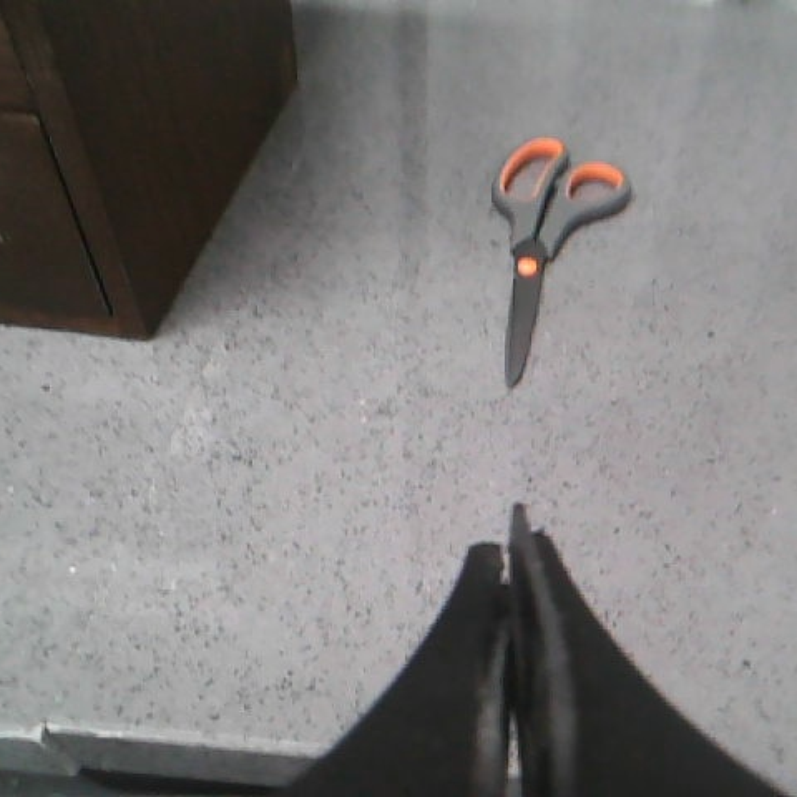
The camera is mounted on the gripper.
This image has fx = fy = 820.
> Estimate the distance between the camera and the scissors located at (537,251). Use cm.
about 43.3 cm
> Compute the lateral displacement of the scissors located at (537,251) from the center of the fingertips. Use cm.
right 1.4 cm
